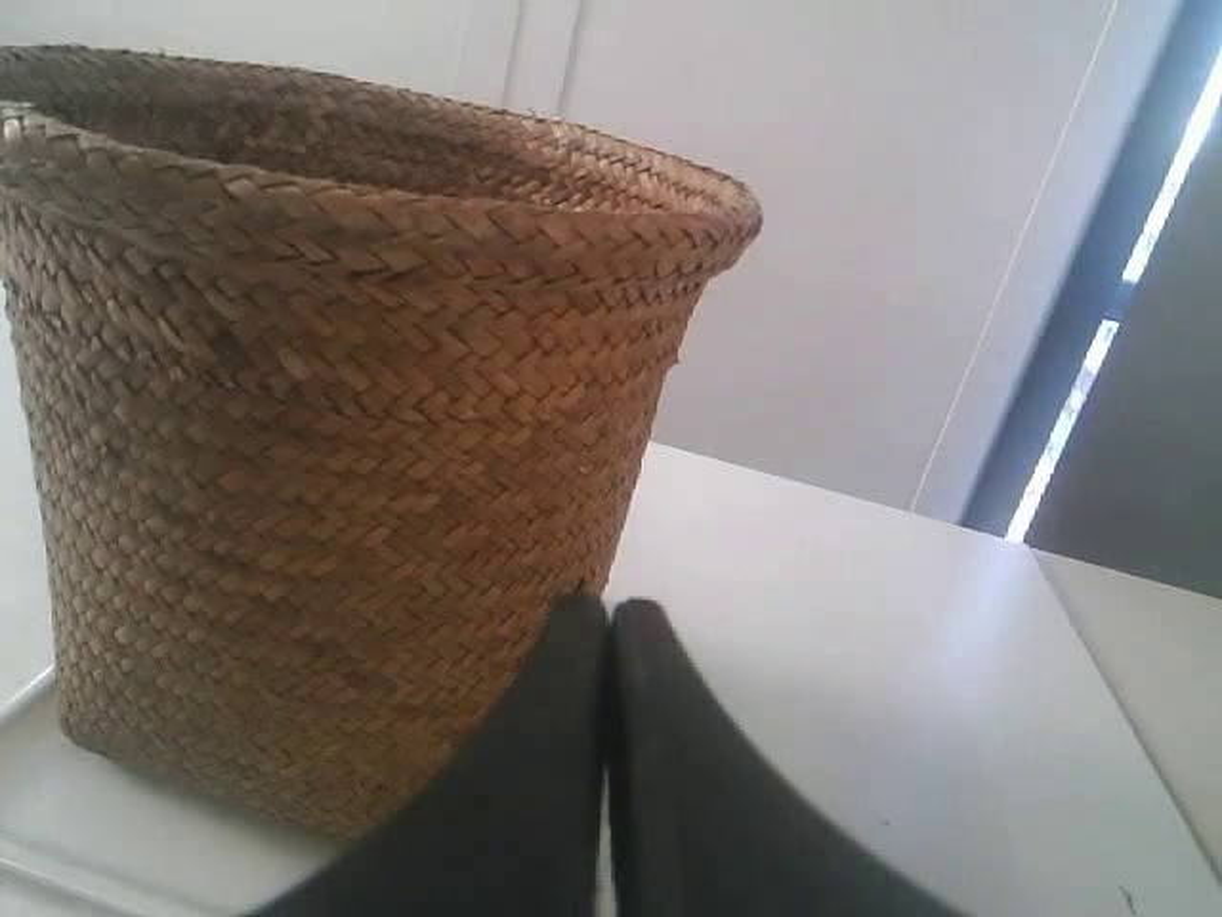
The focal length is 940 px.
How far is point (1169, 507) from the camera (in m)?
0.963
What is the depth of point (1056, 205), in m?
0.938
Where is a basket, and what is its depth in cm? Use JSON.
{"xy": [325, 442], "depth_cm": 25.8}
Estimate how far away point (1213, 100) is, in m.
0.877
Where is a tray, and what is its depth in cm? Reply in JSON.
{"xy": [77, 841], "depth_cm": 31.9}
